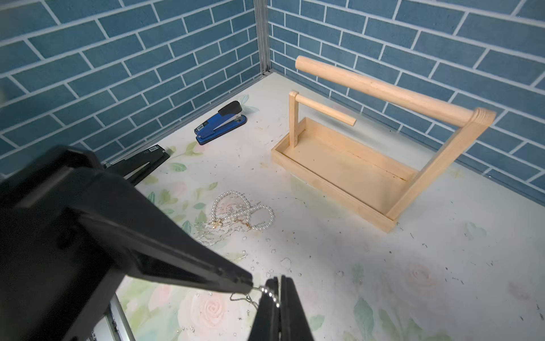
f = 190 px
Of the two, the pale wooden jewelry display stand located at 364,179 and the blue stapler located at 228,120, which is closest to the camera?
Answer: Weighing the pale wooden jewelry display stand located at 364,179 against the blue stapler located at 228,120 for camera distance, the nearer is the pale wooden jewelry display stand.
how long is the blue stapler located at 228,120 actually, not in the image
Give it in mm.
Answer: Lengthwise, the blue stapler located at 228,120 comes in at around 145 millimetres.
